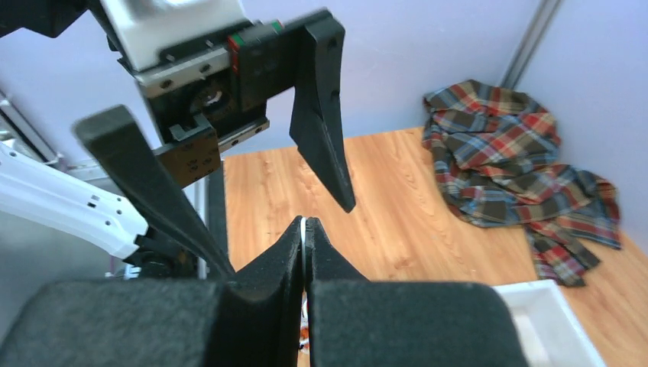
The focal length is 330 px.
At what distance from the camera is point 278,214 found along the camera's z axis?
616 mm

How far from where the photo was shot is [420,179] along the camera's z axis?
0.673 m

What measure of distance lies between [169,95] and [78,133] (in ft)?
0.172

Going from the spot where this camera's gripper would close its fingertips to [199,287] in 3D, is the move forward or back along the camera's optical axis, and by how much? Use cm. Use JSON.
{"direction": "back", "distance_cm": 11.6}

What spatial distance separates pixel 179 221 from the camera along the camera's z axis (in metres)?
0.168

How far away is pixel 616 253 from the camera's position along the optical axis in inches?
22.30

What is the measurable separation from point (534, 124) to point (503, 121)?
61 mm

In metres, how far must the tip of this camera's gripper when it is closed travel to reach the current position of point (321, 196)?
0.495

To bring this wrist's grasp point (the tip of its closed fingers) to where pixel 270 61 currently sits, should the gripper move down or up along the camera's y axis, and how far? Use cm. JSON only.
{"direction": "up", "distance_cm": 8.4}

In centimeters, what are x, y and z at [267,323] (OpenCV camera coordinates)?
(-0.8, 2.1, 4.8)

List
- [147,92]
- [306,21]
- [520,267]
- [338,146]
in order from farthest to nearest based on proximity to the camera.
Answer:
[520,267]
[338,146]
[306,21]
[147,92]

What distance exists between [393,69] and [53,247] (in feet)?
2.397

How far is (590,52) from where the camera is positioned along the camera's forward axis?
59.9 centimetres

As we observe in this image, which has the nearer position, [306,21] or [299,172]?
[306,21]

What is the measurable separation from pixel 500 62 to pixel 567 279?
48.3 cm

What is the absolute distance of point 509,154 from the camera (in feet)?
2.113

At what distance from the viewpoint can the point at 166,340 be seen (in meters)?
0.030

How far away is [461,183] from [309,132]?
0.522 m

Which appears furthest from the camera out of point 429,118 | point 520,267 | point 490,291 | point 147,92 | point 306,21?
point 429,118

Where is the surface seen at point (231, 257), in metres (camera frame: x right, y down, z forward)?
(-0.153, 0.129, 0.559)

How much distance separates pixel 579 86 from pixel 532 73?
11.6 cm

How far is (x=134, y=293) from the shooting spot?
3.3 cm

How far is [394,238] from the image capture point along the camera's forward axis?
1.915 feet

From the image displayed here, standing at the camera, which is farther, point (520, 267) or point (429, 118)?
point (429, 118)

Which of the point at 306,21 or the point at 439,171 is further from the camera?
the point at 439,171

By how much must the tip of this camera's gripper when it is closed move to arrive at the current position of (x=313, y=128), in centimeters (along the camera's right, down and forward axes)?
(0.1, -5.4, 6.7)

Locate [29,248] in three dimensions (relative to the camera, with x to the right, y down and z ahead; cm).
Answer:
(-51.0, 11.8, 56.9)
